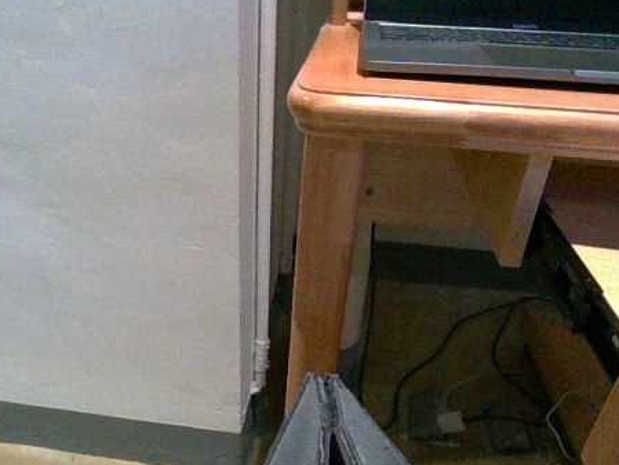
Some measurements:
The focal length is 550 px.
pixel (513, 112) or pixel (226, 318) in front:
pixel (513, 112)
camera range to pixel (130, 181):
0.694 m
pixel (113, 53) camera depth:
0.621 m
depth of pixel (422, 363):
1.319 m
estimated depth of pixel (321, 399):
0.088 m
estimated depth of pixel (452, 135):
0.321 m
